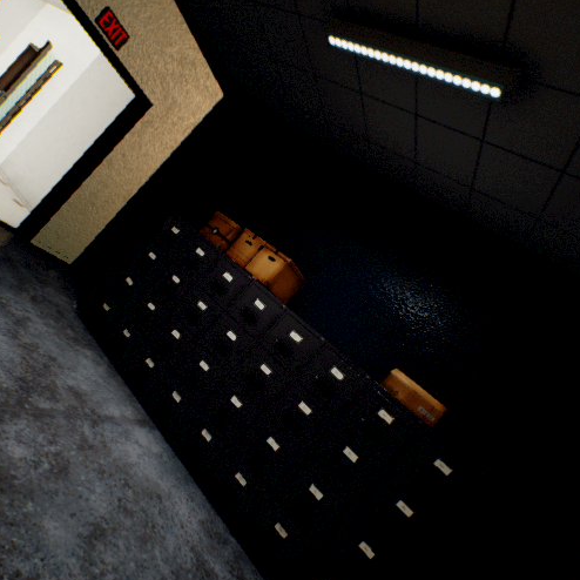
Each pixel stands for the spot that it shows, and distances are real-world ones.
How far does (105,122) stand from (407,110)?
4694mm

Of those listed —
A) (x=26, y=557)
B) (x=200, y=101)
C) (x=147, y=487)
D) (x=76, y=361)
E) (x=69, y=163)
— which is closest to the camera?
(x=26, y=557)

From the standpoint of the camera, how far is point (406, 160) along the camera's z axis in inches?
132

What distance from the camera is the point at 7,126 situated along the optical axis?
648cm

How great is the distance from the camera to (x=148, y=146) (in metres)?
4.58

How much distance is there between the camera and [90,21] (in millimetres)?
3495

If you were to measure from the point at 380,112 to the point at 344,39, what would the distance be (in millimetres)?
666

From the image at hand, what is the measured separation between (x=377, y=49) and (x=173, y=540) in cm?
303

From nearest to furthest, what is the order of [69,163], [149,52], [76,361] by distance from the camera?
1. [76,361]
2. [149,52]
3. [69,163]

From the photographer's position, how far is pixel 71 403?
2105 millimetres

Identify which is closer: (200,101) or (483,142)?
(483,142)

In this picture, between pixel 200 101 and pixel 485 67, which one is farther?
pixel 200 101

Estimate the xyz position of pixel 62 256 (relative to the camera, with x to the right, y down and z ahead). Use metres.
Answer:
(-2.86, -0.41, 4.50)

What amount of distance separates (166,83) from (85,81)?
116 inches

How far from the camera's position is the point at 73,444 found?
182 cm

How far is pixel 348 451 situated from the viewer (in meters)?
2.29

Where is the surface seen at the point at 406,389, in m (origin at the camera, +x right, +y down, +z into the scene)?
(0.73, 0.64, 2.42)

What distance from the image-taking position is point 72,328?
3.03m

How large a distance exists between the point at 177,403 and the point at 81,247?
2990 mm

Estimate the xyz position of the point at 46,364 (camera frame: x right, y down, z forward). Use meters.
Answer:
(-1.57, 0.48, 2.25)

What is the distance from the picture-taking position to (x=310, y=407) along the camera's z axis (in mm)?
2457

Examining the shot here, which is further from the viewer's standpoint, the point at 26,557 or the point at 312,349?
the point at 312,349

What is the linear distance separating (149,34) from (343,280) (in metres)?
3.23
